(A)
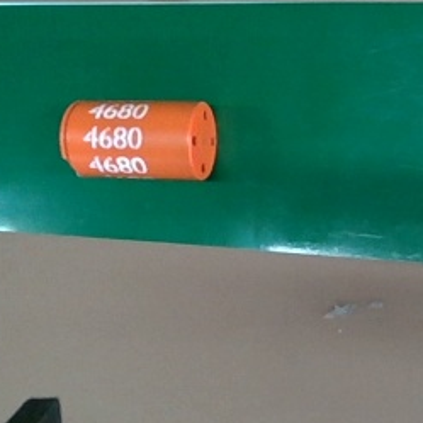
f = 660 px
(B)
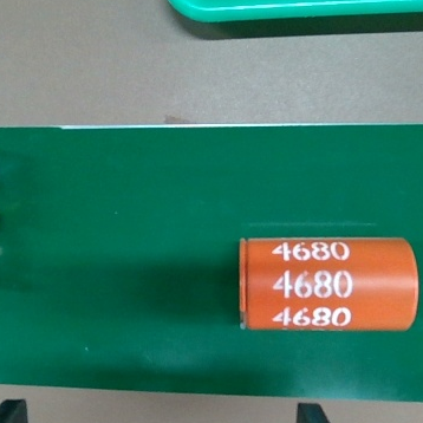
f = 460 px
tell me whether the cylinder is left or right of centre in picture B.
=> right
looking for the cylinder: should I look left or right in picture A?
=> left
